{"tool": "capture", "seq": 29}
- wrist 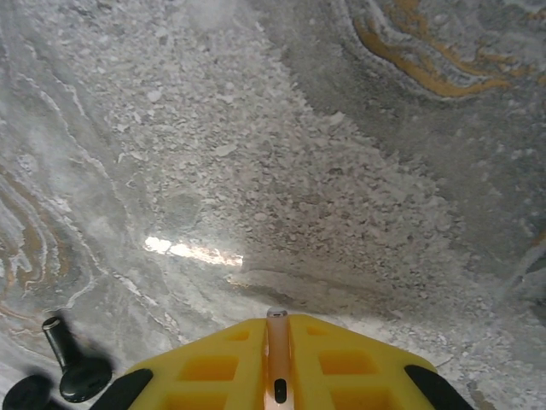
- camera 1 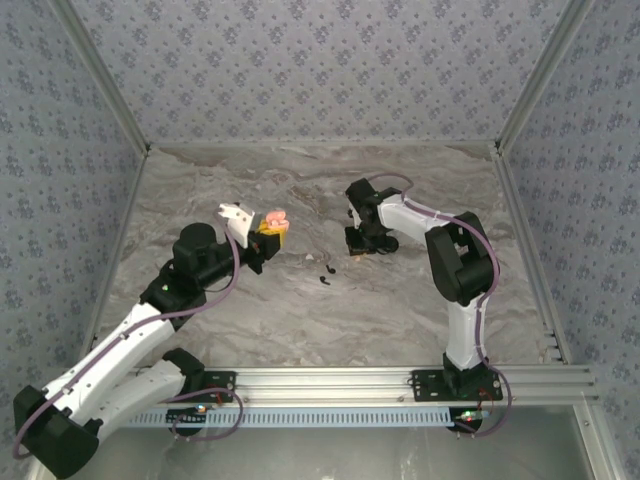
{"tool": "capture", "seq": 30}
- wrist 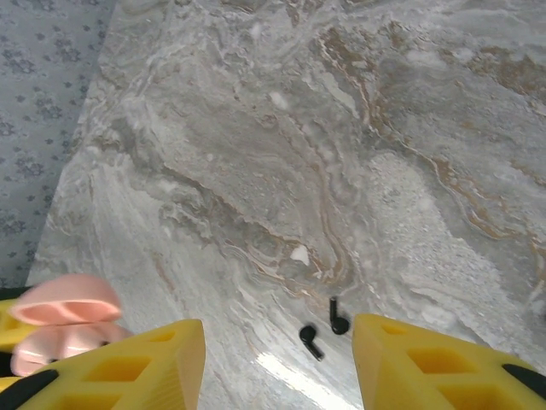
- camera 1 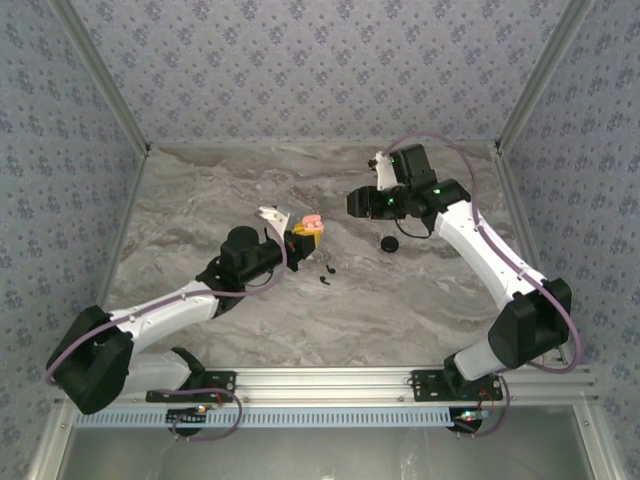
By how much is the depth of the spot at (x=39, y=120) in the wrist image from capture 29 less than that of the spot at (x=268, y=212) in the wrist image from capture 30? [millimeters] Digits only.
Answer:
275
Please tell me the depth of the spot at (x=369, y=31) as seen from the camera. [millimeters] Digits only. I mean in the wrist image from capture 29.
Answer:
72
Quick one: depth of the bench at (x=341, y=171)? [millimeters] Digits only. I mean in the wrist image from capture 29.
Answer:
84
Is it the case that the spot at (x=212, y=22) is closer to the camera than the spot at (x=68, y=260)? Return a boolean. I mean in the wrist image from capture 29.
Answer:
true
